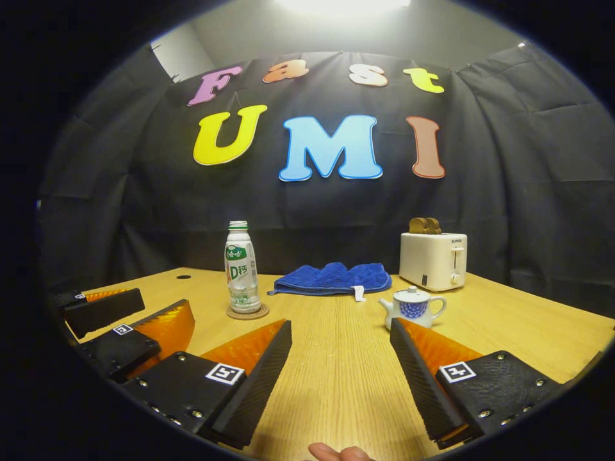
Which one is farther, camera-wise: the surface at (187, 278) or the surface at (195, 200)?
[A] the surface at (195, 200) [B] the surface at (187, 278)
[A] the surface at (195, 200)
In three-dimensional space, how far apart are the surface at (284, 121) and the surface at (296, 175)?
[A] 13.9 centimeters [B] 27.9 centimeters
[B] 27.9 centimeters
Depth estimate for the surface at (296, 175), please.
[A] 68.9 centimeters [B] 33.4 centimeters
[A] 68.9 centimeters
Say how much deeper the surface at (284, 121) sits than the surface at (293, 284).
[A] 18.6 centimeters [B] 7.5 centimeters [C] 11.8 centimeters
[A] 18.6 centimeters
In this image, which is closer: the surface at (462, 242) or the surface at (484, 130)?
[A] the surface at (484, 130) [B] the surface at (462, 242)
[B] the surface at (462, 242)
